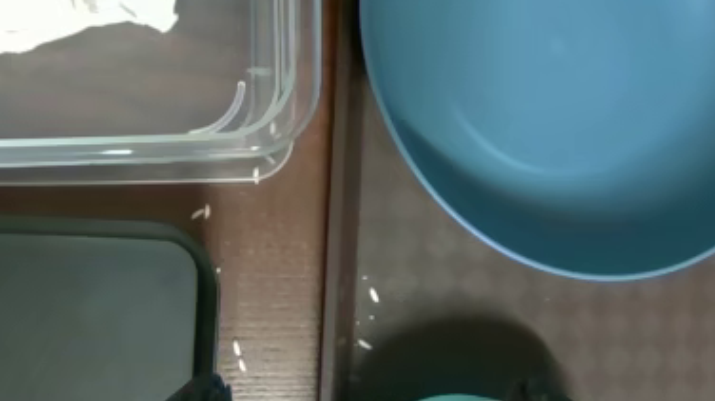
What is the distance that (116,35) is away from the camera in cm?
25.0

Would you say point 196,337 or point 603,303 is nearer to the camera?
point 196,337

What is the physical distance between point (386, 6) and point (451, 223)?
0.323ft

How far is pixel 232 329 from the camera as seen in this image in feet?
0.86

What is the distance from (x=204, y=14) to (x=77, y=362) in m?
0.15

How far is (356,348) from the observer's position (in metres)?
0.27

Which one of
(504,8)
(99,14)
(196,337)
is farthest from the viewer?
(504,8)

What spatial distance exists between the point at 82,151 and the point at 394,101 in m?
0.13

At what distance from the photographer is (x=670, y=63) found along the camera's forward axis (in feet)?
0.96

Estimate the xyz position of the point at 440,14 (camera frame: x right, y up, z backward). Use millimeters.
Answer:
(37, 83, -271)

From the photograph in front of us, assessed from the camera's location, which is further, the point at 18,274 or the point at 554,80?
the point at 554,80

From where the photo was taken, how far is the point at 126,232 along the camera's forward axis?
0.825ft

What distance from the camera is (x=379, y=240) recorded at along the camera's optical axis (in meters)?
0.27

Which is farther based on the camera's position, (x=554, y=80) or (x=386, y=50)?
(x=554, y=80)

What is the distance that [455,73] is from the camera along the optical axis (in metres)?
0.28

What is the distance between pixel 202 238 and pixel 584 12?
20.2cm

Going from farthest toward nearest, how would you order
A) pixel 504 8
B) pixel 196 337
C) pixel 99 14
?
pixel 504 8
pixel 196 337
pixel 99 14

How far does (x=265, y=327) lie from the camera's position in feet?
0.87

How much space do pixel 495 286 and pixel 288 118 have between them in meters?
0.12

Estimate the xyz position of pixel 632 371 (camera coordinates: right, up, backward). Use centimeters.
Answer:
(13.2, -8.2, -29.4)

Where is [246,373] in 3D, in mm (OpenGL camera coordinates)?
(-47, -73, -264)

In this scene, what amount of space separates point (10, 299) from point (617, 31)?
290mm

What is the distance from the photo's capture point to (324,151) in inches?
10.56
